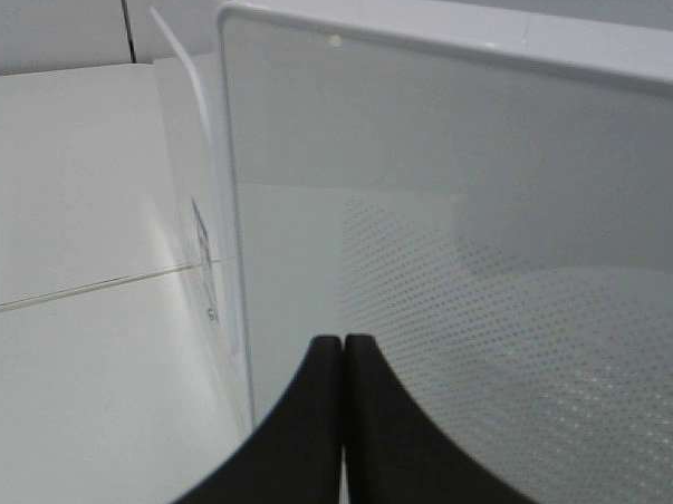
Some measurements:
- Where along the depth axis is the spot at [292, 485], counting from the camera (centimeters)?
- 6.7 cm
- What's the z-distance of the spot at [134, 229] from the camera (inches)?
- 20.0 in
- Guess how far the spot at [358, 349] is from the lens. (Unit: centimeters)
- 11.0 cm
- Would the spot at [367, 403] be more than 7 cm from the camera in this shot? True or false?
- True
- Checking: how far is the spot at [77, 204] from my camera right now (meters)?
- 0.537 m
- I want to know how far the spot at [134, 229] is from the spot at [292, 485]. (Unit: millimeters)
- 478 mm
